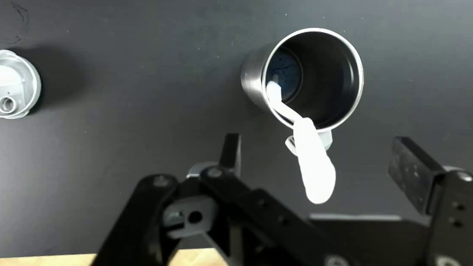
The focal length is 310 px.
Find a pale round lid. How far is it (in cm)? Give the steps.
Position in the image: (10, 85)
Opposite edges: (13, 51), (13, 119)
Span in pixels = 119 - 51 = 68 px
True span ≈ 9.3 cm
Distance = focal length · true span / span in pixels = 310 · 9.3 / 68 = 42.4 cm
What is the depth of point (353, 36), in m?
0.49
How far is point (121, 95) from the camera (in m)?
0.46
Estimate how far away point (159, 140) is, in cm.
47.7
